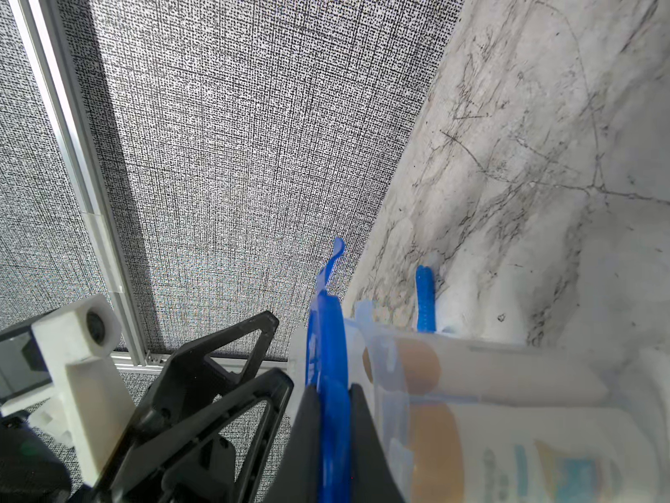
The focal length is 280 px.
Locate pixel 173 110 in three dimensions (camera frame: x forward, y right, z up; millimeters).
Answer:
(396, -232, 188)

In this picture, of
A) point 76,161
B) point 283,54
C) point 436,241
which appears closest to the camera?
point 436,241

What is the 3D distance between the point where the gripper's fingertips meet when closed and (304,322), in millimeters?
650

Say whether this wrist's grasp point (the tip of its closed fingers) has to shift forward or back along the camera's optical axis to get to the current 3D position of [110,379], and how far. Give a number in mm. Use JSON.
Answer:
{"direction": "forward", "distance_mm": 74}

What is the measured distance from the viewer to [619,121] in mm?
160

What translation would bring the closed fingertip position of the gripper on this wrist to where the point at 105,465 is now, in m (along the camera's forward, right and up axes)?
(0.058, -0.124, -0.060)

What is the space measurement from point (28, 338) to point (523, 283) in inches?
11.82

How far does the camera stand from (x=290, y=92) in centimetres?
38.3

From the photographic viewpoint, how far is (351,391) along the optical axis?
0.089 metres

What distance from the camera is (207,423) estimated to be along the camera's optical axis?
15.4 cm

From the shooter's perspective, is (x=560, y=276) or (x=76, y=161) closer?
(x=560, y=276)

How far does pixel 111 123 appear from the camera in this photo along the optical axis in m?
0.401

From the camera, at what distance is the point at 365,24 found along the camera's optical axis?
1.085 feet

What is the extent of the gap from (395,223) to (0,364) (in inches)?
16.22

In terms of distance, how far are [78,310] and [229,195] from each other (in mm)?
365

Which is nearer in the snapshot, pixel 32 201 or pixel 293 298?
pixel 32 201

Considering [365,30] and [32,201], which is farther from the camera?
[32,201]

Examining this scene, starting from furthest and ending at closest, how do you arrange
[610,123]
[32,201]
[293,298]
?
[293,298]
[32,201]
[610,123]

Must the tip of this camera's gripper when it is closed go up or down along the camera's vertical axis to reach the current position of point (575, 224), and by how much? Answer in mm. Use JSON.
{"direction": "up", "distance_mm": 64}

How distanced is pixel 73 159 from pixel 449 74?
0.509 meters

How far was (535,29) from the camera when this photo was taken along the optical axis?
0.738 ft

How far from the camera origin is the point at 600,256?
0.162 metres

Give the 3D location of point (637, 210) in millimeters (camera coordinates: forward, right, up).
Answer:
(148, 159, 20)

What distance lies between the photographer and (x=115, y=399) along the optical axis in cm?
17.1

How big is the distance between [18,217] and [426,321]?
67.4 centimetres

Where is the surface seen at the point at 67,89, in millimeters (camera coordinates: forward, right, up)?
(336, -328, 185)

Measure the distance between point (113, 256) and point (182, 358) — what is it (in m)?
0.401
